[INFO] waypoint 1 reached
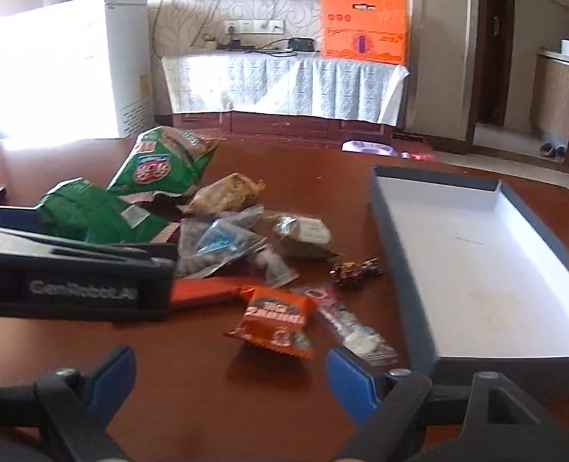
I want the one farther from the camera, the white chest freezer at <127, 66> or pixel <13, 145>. the white chest freezer at <127, 66>
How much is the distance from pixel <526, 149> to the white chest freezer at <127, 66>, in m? 2.77 m
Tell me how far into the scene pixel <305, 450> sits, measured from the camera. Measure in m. 0.19 m
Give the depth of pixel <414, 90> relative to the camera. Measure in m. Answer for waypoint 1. 2.16 m
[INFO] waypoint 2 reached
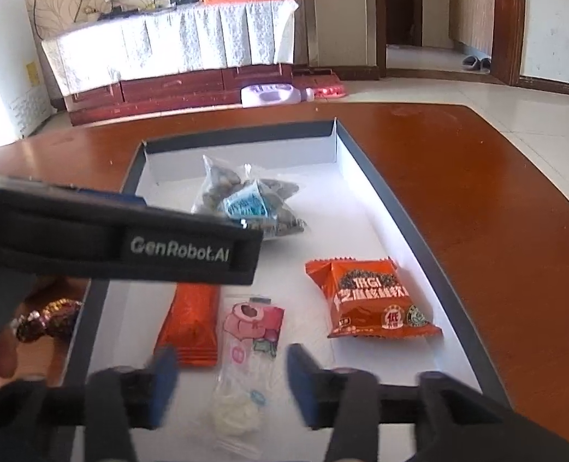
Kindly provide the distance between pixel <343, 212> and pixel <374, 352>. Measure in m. 0.12 m
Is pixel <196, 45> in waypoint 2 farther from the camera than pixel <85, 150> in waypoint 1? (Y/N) Y
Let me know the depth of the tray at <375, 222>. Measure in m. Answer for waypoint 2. 0.26 m
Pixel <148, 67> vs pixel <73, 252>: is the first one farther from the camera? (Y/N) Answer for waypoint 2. Y
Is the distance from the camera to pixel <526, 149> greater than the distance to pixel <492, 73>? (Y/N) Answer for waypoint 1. N
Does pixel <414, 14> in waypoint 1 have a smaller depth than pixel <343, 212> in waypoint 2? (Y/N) N
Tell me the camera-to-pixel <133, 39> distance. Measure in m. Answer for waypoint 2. 1.63 m
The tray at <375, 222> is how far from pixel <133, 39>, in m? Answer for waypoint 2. 1.79 m
